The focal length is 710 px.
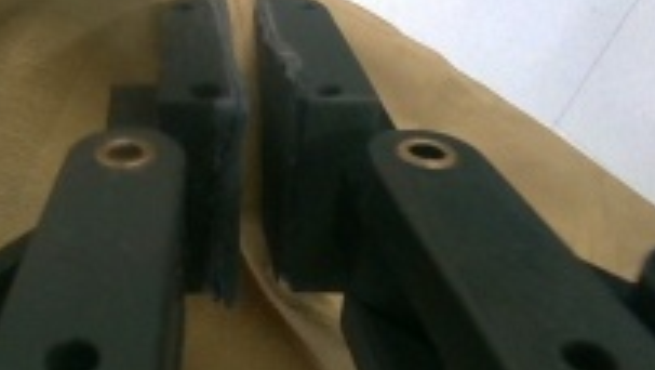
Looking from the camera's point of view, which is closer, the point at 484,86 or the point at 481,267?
the point at 481,267

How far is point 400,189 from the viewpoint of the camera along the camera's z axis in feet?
0.251

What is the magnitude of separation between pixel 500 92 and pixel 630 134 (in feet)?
0.213

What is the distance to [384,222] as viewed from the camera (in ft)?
0.256

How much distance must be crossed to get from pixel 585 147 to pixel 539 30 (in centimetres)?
6.2

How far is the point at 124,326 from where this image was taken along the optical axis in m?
0.056

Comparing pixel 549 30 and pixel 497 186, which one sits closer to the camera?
pixel 497 186

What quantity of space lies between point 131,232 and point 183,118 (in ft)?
0.081

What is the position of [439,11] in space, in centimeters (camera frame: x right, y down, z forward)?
(4.7, -7.5, 31.2)

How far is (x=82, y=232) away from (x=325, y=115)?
0.035m

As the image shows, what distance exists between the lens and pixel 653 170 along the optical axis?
32.3 centimetres

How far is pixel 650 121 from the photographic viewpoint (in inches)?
13.40

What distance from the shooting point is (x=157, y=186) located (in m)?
0.073

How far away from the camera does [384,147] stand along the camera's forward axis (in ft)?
0.273

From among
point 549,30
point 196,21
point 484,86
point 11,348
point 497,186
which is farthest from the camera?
point 549,30

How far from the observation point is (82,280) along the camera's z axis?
0.060 meters

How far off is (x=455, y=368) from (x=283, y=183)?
3.6 cm

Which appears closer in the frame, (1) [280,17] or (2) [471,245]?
(2) [471,245]

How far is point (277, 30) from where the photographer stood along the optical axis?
106mm

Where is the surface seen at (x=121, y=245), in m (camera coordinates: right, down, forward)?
(-0.019, 0.006, 0.064)

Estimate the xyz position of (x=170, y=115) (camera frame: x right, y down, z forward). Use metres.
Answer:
(-0.020, -0.009, 0.087)

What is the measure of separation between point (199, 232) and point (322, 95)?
0.024m

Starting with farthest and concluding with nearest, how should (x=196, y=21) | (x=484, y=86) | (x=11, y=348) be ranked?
1. (x=484, y=86)
2. (x=196, y=21)
3. (x=11, y=348)
